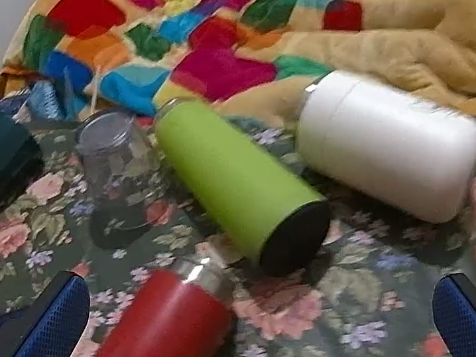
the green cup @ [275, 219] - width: 61 millimeters
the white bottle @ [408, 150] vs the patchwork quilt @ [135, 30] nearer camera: the white bottle
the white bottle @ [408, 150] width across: 80 millimeters
